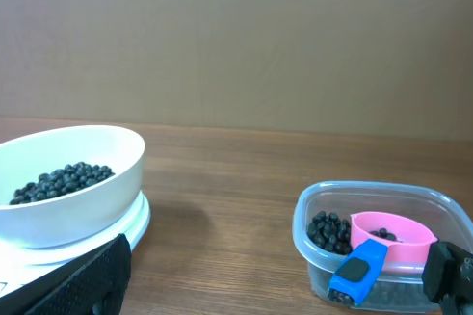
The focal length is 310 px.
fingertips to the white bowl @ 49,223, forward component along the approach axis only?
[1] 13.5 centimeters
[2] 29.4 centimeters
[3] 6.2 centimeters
[1] 13.5 centimeters

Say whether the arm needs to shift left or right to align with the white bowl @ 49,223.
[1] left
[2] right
[1] left

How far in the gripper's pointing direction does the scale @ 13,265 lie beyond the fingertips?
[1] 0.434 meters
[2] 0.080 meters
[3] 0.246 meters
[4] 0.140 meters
[4] 0.140 meters

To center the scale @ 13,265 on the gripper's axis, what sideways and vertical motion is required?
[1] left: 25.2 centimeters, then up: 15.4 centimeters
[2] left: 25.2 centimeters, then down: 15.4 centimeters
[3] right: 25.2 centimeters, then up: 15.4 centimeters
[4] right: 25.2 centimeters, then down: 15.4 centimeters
[2] left: 25.2 centimeters, then down: 15.4 centimeters

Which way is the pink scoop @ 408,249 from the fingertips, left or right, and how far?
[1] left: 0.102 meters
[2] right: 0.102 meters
[2] right: 0.102 meters

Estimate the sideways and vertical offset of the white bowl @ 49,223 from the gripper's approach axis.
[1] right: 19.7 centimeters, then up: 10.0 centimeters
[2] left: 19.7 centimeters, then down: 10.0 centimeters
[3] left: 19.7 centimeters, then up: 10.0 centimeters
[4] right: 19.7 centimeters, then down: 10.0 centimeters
[2] left: 19.7 centimeters, then down: 10.0 centimeters

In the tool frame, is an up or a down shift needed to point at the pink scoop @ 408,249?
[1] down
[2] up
[1] down

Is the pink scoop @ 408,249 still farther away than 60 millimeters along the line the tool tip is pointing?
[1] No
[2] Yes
[2] Yes

